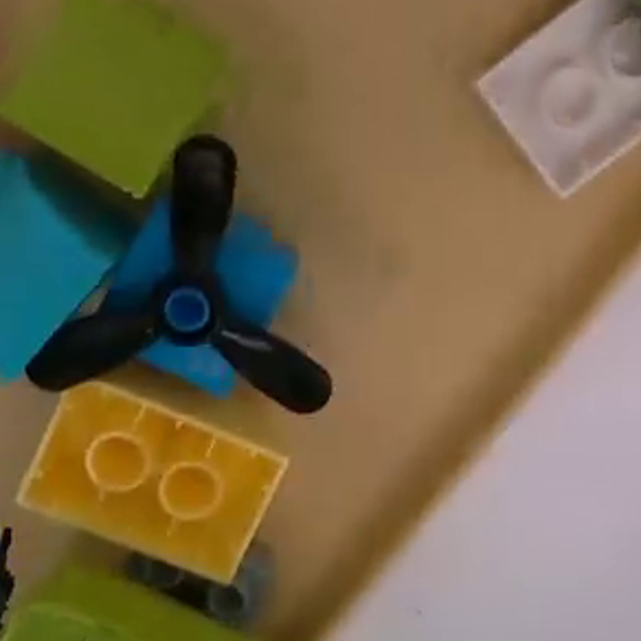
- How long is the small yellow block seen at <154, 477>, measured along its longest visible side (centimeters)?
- roughly 4.8 cm
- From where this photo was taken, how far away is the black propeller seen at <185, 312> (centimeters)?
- roughly 16.8 cm
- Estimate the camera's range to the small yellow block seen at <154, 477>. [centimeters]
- roughly 17.9 cm
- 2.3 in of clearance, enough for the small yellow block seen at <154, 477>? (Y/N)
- Y
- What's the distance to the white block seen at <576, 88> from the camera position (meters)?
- roughly 0.186 m
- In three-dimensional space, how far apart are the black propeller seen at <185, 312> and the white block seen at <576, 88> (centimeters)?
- roughly 9.4 cm
